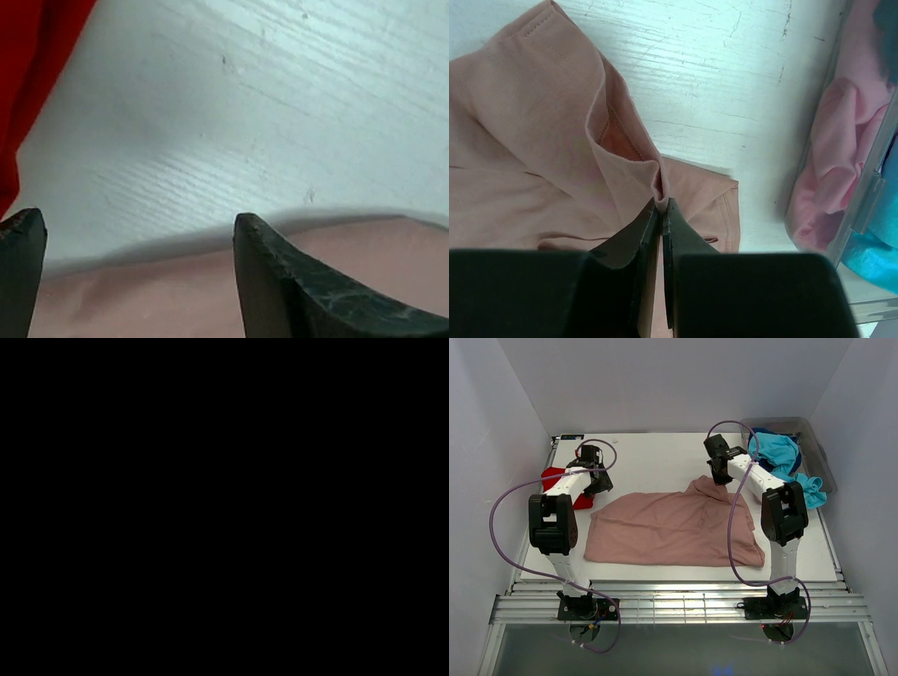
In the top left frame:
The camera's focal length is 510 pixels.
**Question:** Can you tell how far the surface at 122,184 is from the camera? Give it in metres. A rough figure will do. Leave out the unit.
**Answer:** 0.19

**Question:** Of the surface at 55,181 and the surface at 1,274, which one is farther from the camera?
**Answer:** surface at 55,181

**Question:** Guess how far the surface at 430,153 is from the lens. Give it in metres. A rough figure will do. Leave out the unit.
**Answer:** 0.21

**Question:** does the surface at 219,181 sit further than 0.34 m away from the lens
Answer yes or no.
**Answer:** No.

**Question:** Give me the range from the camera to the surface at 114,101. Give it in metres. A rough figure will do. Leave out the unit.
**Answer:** 0.18

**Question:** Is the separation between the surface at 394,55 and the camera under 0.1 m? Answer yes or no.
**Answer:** No.

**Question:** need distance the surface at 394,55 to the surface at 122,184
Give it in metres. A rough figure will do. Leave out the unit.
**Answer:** 0.11

